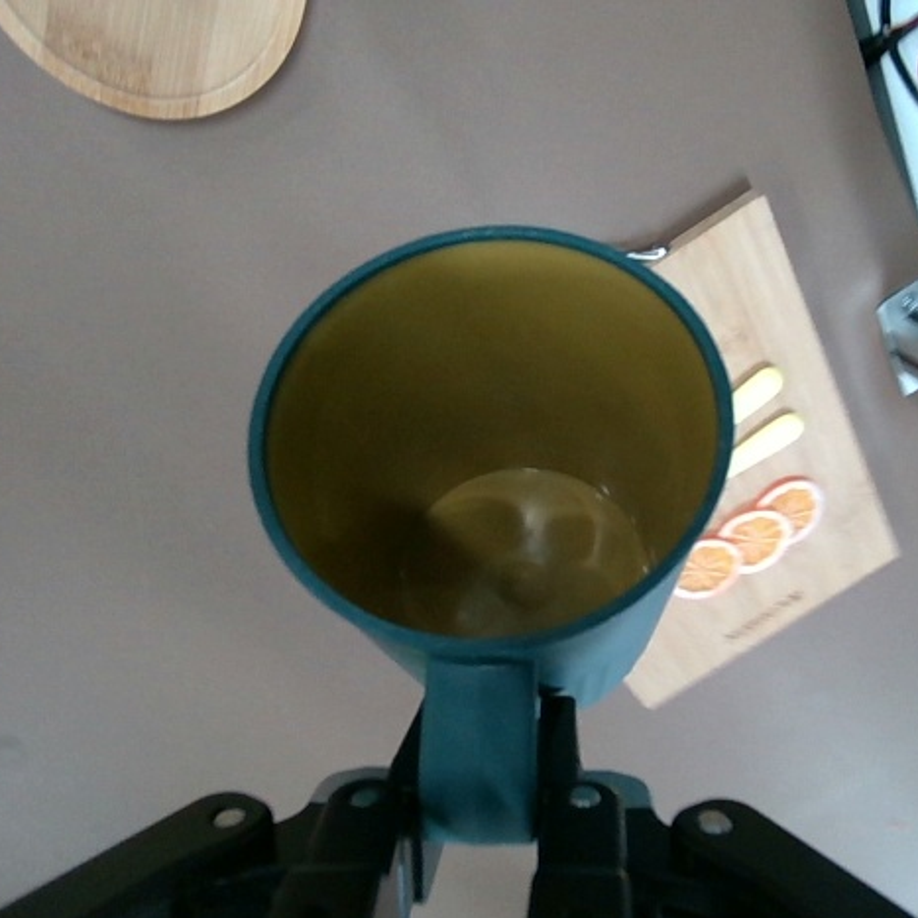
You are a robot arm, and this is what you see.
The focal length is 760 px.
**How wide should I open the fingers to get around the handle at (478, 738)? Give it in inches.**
0.7 in or so.

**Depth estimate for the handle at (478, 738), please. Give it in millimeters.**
Its depth is about 118 mm.

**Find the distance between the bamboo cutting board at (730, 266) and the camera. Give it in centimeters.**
44.8 cm or so.

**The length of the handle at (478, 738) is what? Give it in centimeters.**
Estimated 2.8 cm.

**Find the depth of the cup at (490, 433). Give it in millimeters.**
I'd estimate 189 mm.

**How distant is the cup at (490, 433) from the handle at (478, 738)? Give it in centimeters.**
They're about 8.8 cm apart.

